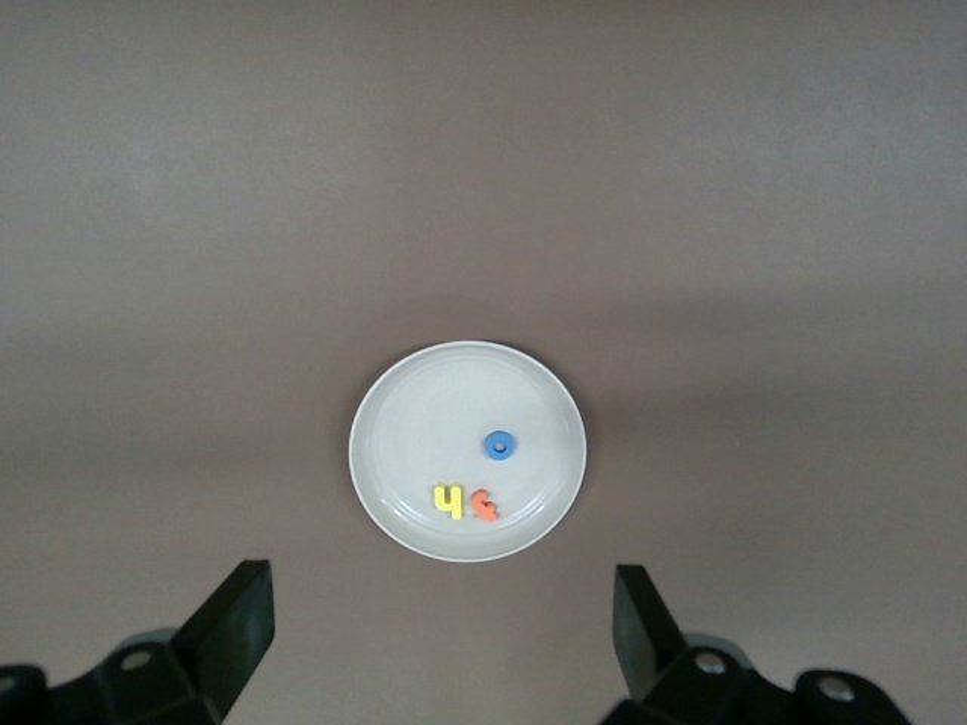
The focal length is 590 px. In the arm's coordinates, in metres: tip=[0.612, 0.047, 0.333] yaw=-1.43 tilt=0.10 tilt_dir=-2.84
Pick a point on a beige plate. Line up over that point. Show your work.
Beige plate: at (467, 450)
Where the gripper would land: (463, 353)
Offset right in the picture ≈ 0.002 m
Offset up in the picture ≈ -0.089 m
Picture right, in the arm's axes = (cos(yaw), sin(yaw)) = (cos(-1.43), sin(-1.43)) = (0.140, -0.990)
Picture up, in the arm's axes = (-sin(yaw), cos(yaw)) = (0.990, 0.140)
Move = offset right · picture right + offset up · picture up = 0.002 · (0.140, -0.990) + (-0.089) · (0.990, 0.140) = (-0.088, -0.014) m
Target = tip + move = (0.612, 0.047) + (-0.088, -0.014) = (0.524, 0.033) m
Length of the move = √((-0.088)² + (-0.014)²) = 0.089 m
Already lined up (within 0.02 m)? 0.089 ≥ 0.02, so no
